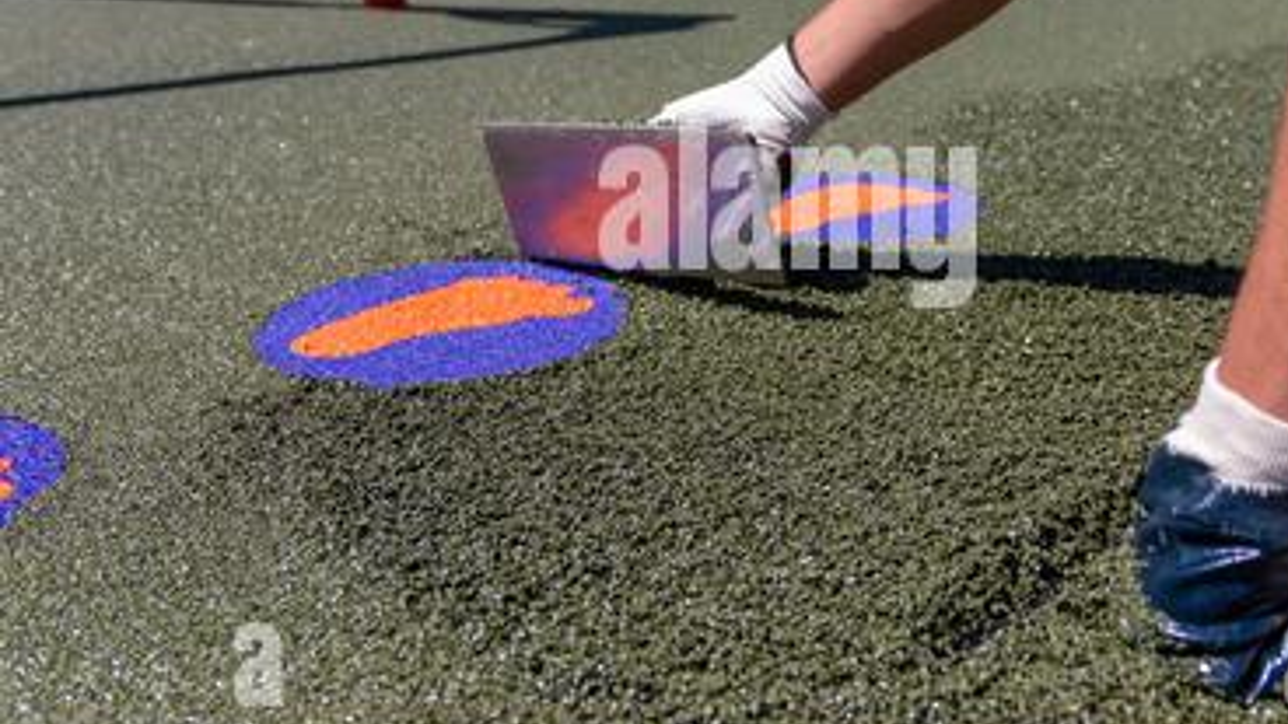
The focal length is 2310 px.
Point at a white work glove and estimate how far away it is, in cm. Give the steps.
Pixel: (757, 106)
Endpoints: (652, 120), (820, 103)
Apparent size = sqrt((820 - 652)^2 + (120 - 103)^2) = 169 px
Real size ≈ 13.9 cm
Distance = focal length * real size / apparent size = 2310 * 13.9 / 169 = 190.0 cm
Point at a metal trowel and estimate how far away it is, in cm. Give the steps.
Pixel: (638, 197)
Endpoints: (495, 173), (768, 222)
Apparent size = sqrt((768 - 495)^2 + (222 - 173)^2) = 277 px
Real size ≈ 23.5 cm
Distance = focal length * real size / apparent size = 2310 * 23.5 / 277 = 196.0 cm
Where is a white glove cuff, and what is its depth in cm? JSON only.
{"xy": [1254, 442], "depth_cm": 136.7}
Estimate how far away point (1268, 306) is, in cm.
136.2
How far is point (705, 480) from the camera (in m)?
1.591
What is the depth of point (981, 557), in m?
1.493
